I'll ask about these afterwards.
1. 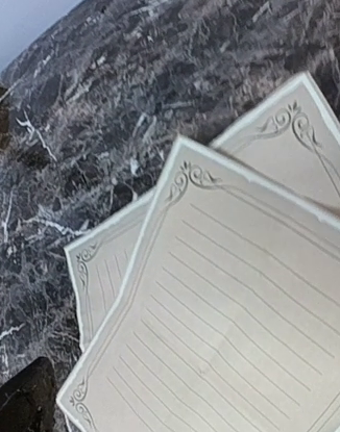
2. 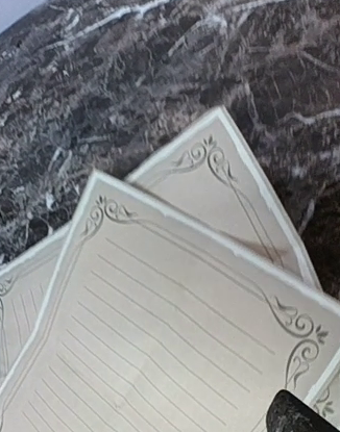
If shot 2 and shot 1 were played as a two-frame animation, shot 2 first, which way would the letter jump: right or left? right
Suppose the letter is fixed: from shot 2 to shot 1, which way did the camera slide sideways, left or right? left
